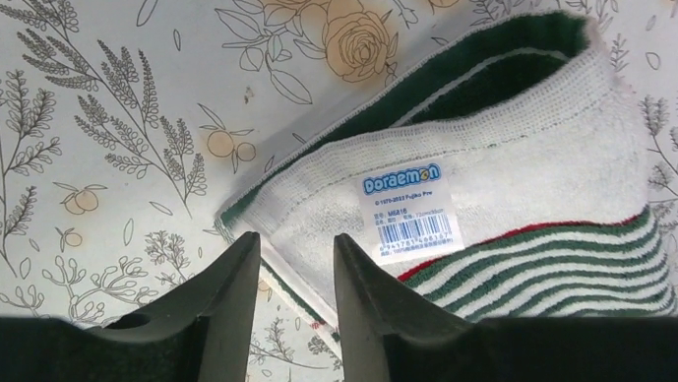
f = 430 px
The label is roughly three centimetres across.
